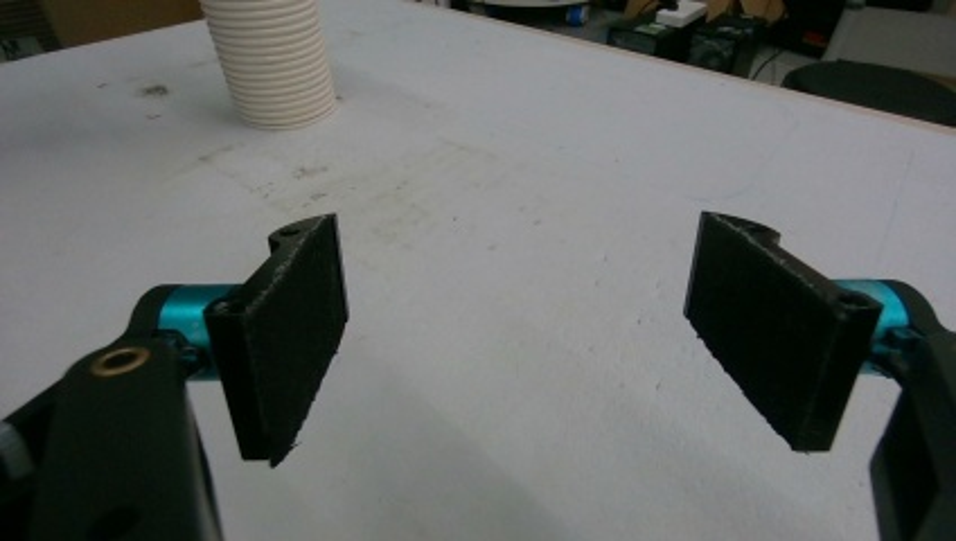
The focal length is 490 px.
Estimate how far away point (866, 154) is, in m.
0.319
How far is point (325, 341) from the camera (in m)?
0.100
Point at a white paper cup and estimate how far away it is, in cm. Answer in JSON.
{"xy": [264, 30], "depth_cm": 30.8}
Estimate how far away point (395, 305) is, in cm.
21.8
